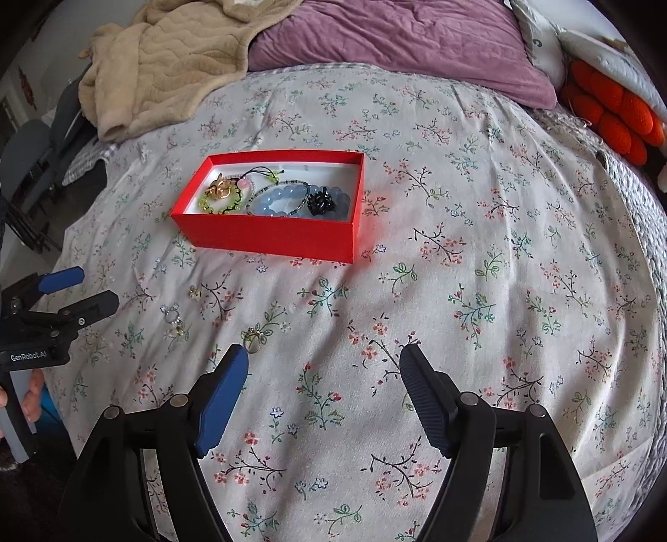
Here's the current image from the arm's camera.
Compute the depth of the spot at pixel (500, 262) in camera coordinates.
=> Looks like 20.7 cm.
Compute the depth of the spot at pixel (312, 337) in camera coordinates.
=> Looks like 20.0 cm.
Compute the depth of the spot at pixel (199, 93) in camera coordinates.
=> Looks like 39.4 cm.
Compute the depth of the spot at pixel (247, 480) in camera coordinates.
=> Looks like 14.5 cm.
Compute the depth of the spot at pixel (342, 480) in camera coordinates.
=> Looks like 13.9 cm.
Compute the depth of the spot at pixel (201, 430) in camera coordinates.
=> Looks like 6.1 cm.
